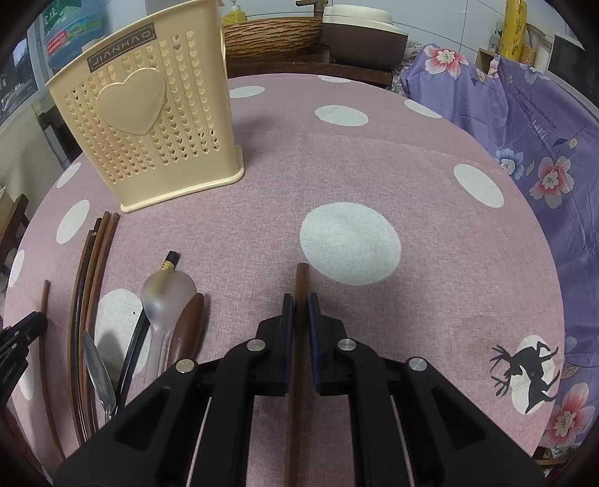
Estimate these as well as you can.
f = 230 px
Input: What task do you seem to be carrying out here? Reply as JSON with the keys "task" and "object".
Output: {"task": "picking up or handling tableware", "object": "brown stick, possibly a chopstick"}
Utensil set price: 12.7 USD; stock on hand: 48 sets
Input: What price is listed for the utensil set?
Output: The utensil set is listed at 12.7 USD.
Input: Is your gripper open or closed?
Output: My gripper is nearly closed, with its two fingers close together around a brown stick.
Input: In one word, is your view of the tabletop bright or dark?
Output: Bright
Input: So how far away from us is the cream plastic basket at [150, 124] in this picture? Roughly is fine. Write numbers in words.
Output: Twelve centimetres.
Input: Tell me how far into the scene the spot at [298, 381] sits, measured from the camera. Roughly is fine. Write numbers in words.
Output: Eleven centimetres.
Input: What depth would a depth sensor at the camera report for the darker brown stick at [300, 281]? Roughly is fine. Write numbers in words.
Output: Fourteen centimetres.
